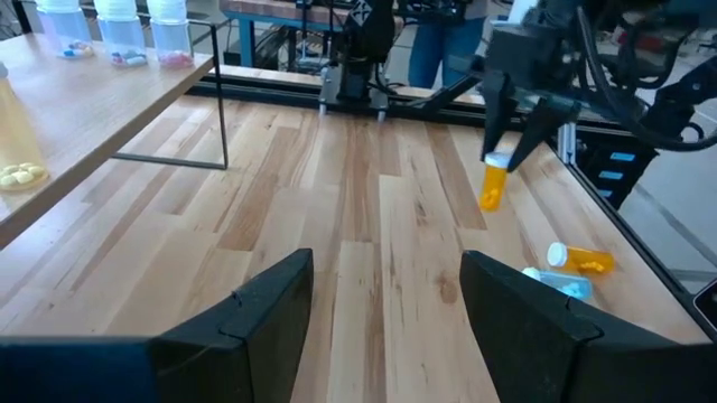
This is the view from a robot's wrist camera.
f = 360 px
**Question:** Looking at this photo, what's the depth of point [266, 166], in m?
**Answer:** 0.494

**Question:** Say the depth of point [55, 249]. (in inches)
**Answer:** 13.3

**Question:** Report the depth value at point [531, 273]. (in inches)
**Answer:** 14.0

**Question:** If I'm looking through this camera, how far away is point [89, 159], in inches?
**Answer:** 8.6

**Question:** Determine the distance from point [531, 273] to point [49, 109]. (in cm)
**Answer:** 42.4

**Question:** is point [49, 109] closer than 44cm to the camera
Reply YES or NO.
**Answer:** YES

